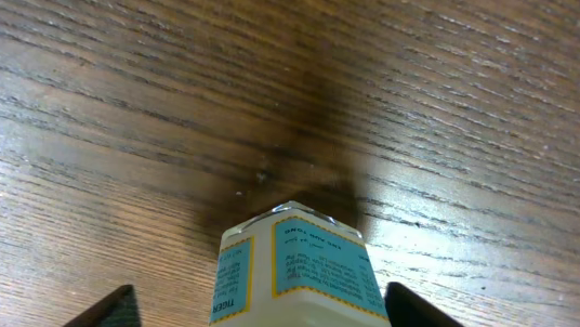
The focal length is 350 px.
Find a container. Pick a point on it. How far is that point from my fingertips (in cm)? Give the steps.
Where the fingertips would meet: pixel (261, 302), depth ~ 9.5 cm
Container: pixel (298, 313), depth ~ 6.4 cm
Forward = object depth - fingertip depth = 6.4 - 9.5 = -3.1 cm
Right of the fingertips ~ 0.7 cm
Down from the fingertips ~ -0.9 cm
Total distance = sqrt(forward**2 + right**2 + down**2) = sqrt((-3.1)**2 + 0.7**2 + (-0.9)**2) = 3.3 cm
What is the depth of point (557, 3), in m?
0.071
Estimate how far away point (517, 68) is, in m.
0.077
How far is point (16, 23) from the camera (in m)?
0.073
